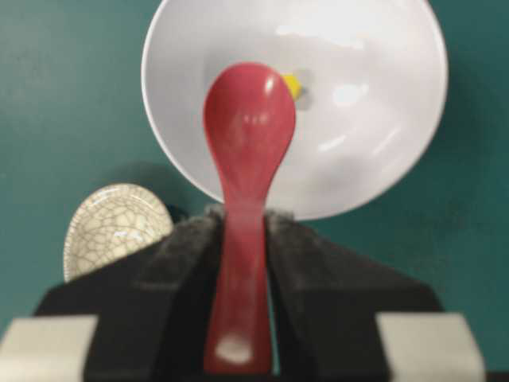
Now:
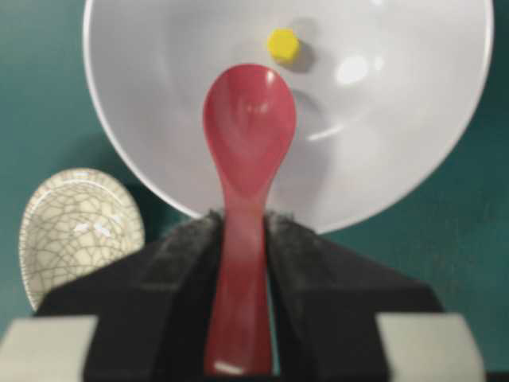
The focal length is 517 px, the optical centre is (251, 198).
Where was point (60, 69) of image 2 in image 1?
[102, 111]
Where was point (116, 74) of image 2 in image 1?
[165, 100]
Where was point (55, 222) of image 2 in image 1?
[94, 234]
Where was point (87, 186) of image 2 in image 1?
[127, 198]
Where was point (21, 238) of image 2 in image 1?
[67, 244]
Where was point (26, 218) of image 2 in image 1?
[72, 226]
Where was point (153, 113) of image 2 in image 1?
[190, 132]
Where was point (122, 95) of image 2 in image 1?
[169, 116]
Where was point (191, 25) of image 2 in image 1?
[217, 73]
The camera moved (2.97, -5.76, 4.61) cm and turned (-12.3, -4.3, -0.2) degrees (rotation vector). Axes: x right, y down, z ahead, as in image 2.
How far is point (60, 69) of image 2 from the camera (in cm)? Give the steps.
Match in image 1: (102, 111)
Lens distortion: small
Corrected for the turn = (102, 111) rotated by (12.3, 4.3, 0.2) degrees = (136, -7)
Disparity in x = 136 - 60 = 76 px
Pixels from centre = 136 - 251 = -115 px
Depth = (focal length · move right - pixels from centre · move ahead) / disparity = (517 · 2.97 - (-115) · 4.61) / 76 = (1535.49 - (-530.15)) / 76 = 2065.64 / 76 = 27.2 cm
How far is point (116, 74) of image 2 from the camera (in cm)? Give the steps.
Match in image 1: (165, 100)
Lens distortion: small
Corrected for the turn = (165, 100) rotated by (12.3, 4.3, 0.2) degrees = (201, -20)
Disparity in y = -20 - 74 = -94 px
Pixels from centre = -20 - 198 = -218 px
Depth = (focal length · move down - pixels from centre · move ahead) / disparity = (517 · (-5.76) - (-218) · 4.61) / (-94) = (-2977.92 - (-1004.98)) / (-94) = -1972.94 / (-94) = 21.0 cm
